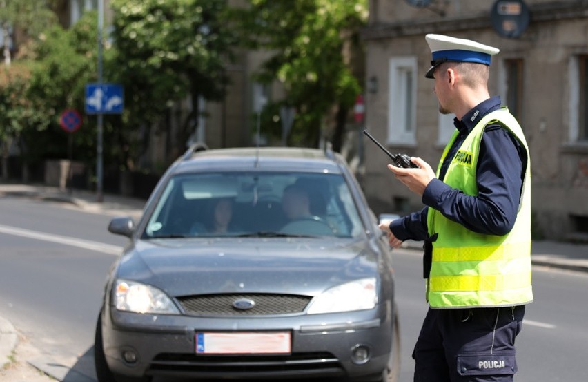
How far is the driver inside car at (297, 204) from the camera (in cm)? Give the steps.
Edge pixels: (292, 184), (292, 219)
Physical span ≈ 24.3 cm
Span in the image = 219 − 184 = 35 px
Focal length ≈ 1160 px
Distance = focal length × physical span ÷ span in the image = 1160 × 24.3 ÷ 35 = 805.4 cm
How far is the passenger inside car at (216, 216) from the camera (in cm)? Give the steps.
Edge pixels: (197, 214), (236, 214)
Physical span ≈ 26.4 cm
Span in the image = 236 − 197 = 39 px
Distance = focal length × physical span ÷ span in the image = 1160 × 26.4 ÷ 39 = 785.2 cm
